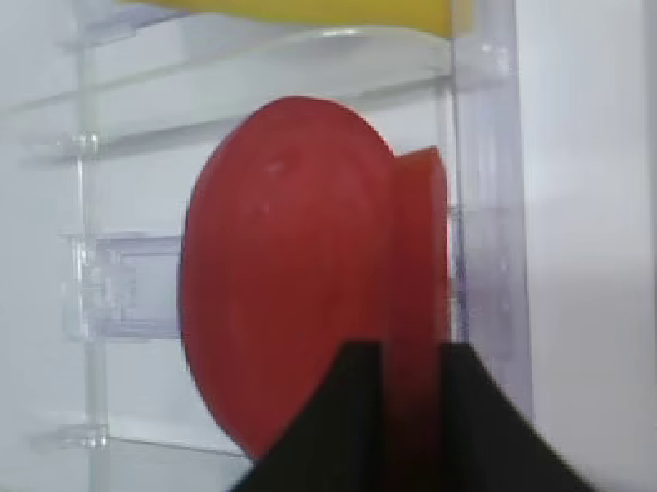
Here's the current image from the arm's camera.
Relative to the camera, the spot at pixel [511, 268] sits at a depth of 20.6 cm.
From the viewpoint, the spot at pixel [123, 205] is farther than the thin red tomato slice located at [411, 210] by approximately 19.8 cm.
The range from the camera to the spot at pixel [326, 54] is 24.1 cm.
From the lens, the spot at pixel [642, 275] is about 18.6 cm away.
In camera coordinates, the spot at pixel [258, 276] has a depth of 16.9 cm.
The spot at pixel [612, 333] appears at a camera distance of 19.1 cm.
